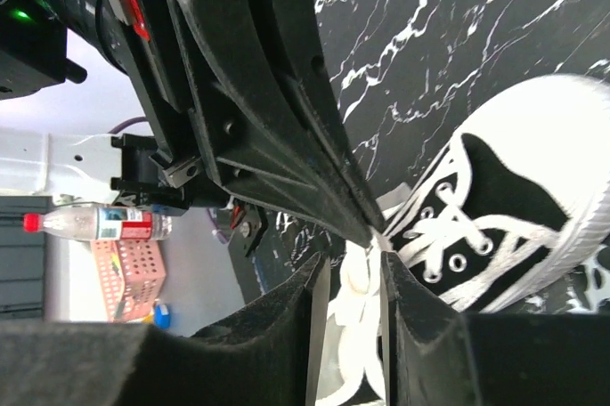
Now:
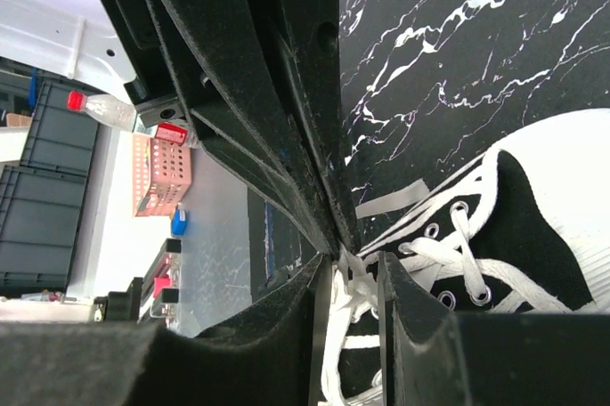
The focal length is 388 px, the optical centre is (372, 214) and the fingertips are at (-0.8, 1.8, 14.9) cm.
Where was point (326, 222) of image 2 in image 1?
[355, 208]
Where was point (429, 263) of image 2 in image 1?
[433, 238]
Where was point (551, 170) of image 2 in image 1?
[507, 134]
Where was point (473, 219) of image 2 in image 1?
[457, 192]
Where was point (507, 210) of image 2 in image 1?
[481, 179]
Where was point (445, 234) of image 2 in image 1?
[439, 211]
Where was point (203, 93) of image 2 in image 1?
[226, 140]
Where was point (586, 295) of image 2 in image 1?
[564, 216]
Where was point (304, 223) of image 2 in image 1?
[333, 221]
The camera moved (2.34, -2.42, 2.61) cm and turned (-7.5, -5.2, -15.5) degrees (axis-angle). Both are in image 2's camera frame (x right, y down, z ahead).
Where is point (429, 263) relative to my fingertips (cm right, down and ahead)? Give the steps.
In image 1: (433, 238)
Lens distortion: small
Without the rotation = (433, 238) rotated by (7.5, 5.2, 15.5) degrees = (467, 208)
Parallax in y = 208 − 263 = -55 px
Pixels from centre = 208 − 214 = -6 px
Depth = (focal length × move down − pixels from centre × move ahead) / parallax = (388 × (-2.42) − (-6) × 2.61) / (-55) = (-938.96 − (-15.66)) / (-55) = -923.3 / (-55) = 16.8 cm
Right of the camera = (x − centre x) × depth / focal length = (429 − 372) × 16.8 / 388 = 2.5 cm
Down from the camera = (y − centre y) × depth / focal length = (263 − 214) × 16.8 / 388 = 2.1 cm
From the fingertips = (right, down, depth) − fingertips = (2.5, 2.1, 16.8) − (-0.8, 1.8, 14.9) = (3.3, 0.3, 1.9) cm
Between the fingers? maybe
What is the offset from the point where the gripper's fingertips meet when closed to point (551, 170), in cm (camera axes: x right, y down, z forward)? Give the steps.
In image 1: (507, 134)
Lens distortion: small
Without the rotation = (507, 134) rotated by (7.5, 5.2, 15.5) degrees = (578, 123)
Parallax in y = 123 − 170 = -47 px
Pixels from centre = 123 − 214 = -91 px
Depth = (focal length × move down − pixels from centre × move ahead) / parallax = (388 × (-2.42) − (-91) × 2.61) / (-47) = (-938.96 − (-237.51)) / (-47) = -701.45 / (-47) = 14.9 cm
Right of the camera = (x − centre x) × depth / focal length = (551 − 372) × 14.9 / 388 = 6.9 cm
Down from the camera = (y − centre y) × depth / focal length = (170 − 214) × 14.9 / 388 = -1.7 cm
From the fingertips = (right, down, depth) − fingertips = (6.9, -1.7, 14.9) − (-0.8, 1.8, 14.9) = (7.7, -3.5, 0.0) cm
Between the fingers? no
